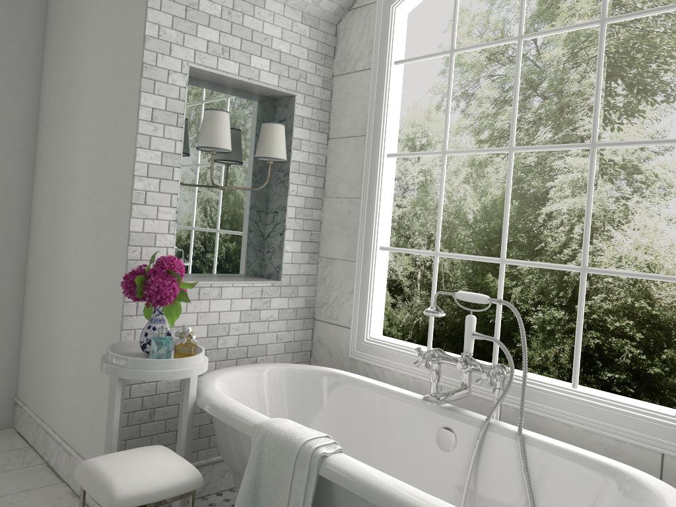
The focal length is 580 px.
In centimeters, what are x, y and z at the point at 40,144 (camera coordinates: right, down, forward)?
(-195, -55, 384)

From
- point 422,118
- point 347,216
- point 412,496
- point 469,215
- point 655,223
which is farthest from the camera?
point 422,118

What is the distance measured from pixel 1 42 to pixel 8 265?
1.43 m

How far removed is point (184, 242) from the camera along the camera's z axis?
3.18 meters

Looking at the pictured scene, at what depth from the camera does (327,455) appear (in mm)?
1897

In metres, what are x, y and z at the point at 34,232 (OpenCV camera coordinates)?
(-1.98, 0.02, 3.82)

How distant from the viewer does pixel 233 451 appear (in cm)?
237

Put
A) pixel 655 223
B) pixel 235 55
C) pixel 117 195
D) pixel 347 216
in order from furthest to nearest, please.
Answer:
pixel 655 223, pixel 347 216, pixel 235 55, pixel 117 195

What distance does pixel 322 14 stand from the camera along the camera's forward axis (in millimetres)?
3492

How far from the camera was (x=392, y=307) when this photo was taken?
9837mm

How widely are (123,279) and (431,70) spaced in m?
7.74

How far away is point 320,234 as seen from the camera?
3602 millimetres

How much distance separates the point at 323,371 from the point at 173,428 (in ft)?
2.67

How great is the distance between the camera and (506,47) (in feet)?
28.0

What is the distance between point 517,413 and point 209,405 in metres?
1.34

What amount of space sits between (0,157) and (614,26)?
7.08 metres

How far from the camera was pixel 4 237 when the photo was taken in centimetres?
381

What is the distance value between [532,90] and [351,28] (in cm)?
544

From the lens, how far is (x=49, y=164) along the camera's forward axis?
3.69m

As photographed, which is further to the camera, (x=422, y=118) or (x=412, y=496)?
(x=422, y=118)

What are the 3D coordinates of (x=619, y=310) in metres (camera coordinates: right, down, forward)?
(3.46, 1.00, 7.19)

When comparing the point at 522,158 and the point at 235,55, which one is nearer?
the point at 235,55

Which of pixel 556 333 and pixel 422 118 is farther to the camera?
pixel 422 118
